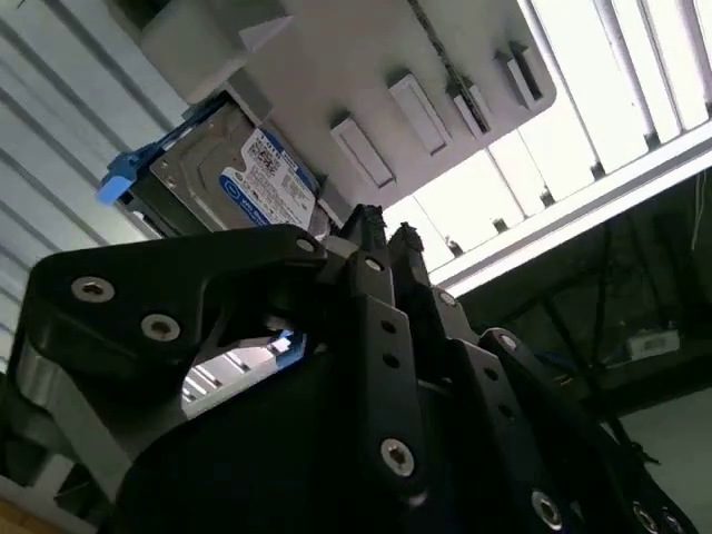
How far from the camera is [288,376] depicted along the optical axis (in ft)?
0.26

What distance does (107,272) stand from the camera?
0.243 ft

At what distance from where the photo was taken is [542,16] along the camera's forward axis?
27.4cm

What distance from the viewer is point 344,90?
292 mm

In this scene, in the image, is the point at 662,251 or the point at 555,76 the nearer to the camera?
the point at 555,76

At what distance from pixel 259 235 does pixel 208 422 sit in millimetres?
51

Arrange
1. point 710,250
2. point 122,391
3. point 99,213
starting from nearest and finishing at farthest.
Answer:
point 122,391 < point 99,213 < point 710,250

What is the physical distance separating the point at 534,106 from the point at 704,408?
177.4 cm

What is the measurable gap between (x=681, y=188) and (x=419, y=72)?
1.24m

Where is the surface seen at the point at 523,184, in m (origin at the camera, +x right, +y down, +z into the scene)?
(0.129, -0.062, 0.335)

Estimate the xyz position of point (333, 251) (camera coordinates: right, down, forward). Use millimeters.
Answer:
(-6, -4, 122)

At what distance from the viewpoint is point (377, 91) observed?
292 millimetres

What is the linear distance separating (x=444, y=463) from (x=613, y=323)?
1592 millimetres

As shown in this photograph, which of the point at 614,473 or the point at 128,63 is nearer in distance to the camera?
the point at 614,473

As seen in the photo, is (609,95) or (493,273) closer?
(609,95)

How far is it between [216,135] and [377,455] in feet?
0.67

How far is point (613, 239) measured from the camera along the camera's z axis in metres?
1.27

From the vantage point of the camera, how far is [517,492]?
0.07 metres

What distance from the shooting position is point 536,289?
1.35 meters

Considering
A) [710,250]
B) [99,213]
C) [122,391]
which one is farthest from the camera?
[710,250]

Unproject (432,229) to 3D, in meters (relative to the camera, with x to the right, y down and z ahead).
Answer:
(0.063, -0.028, 0.357)

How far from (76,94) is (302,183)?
173mm

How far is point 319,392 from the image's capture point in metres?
0.08
